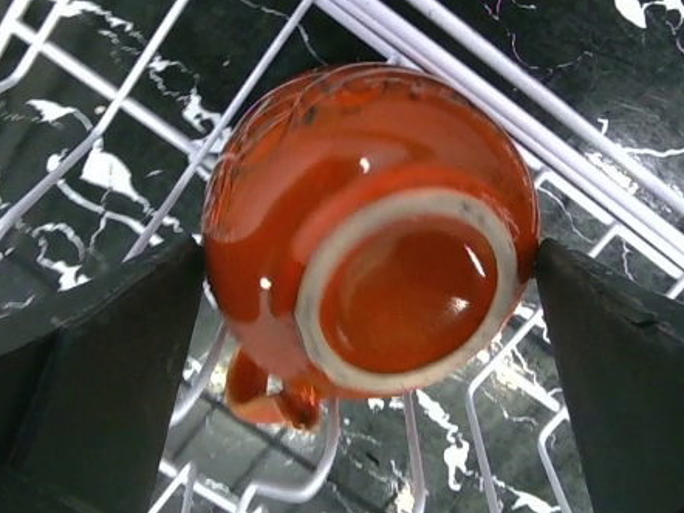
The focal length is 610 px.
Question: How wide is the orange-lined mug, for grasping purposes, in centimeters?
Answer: 7.5

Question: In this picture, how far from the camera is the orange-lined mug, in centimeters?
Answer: 11.6

